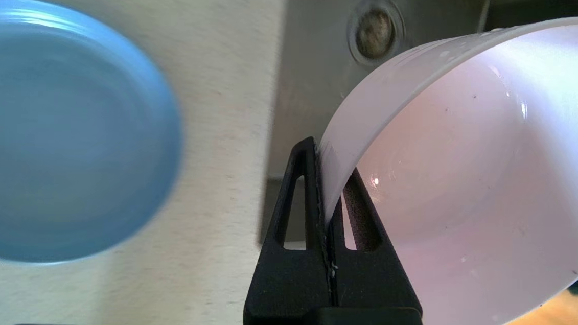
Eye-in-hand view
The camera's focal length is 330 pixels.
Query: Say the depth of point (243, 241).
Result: Approx. 14 inches.
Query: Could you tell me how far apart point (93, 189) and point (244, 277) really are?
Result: Approx. 7 inches.
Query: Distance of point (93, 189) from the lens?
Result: Approx. 11 inches.
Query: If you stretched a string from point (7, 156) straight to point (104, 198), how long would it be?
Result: Approx. 3 inches.
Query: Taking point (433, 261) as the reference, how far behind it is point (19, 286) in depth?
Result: Approx. 4 inches.
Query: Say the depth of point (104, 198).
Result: Approx. 12 inches.
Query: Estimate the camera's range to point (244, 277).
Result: Approx. 15 inches.
